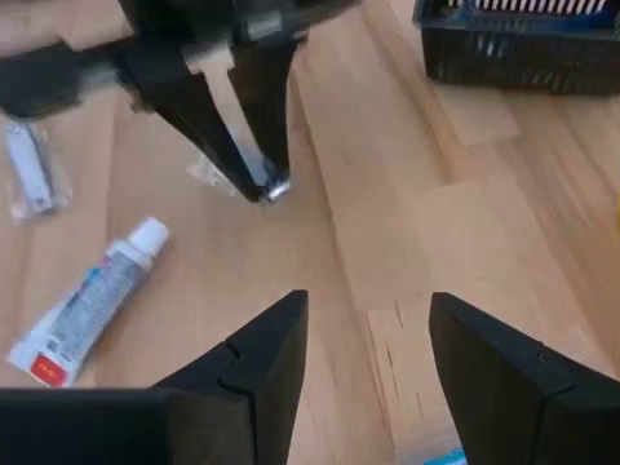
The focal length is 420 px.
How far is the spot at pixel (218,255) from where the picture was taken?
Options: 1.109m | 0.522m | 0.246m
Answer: 0.246m
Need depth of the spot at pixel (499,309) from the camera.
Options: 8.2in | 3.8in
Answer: 8.2in
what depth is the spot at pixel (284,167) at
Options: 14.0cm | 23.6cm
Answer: 23.6cm
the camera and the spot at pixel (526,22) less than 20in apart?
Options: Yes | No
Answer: Yes
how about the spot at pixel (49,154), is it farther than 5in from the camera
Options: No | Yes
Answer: Yes
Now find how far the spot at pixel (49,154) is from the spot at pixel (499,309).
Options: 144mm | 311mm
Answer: 311mm
